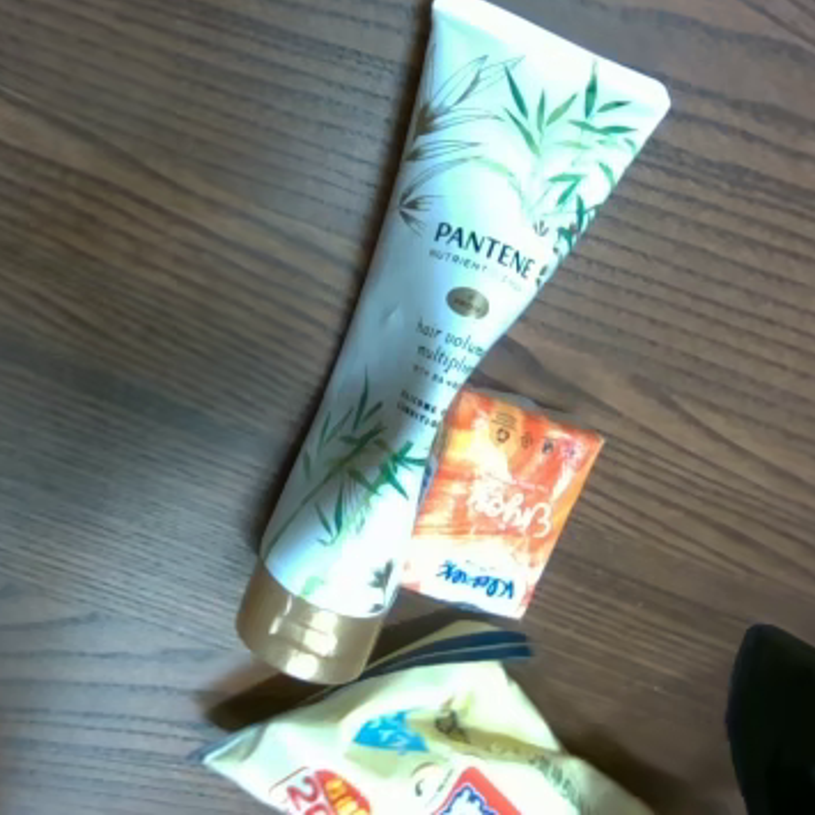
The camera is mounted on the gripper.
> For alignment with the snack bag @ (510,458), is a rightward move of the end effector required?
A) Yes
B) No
A
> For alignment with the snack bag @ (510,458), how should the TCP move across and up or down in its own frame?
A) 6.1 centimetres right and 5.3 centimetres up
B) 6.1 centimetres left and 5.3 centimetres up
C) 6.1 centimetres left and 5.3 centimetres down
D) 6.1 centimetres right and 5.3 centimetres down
D
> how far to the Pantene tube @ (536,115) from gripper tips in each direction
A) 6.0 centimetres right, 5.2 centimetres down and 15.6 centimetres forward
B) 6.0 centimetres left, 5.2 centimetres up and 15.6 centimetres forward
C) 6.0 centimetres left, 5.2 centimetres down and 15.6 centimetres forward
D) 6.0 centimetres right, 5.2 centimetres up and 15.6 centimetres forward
D
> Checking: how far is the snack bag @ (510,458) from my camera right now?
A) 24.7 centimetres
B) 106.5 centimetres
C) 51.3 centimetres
A
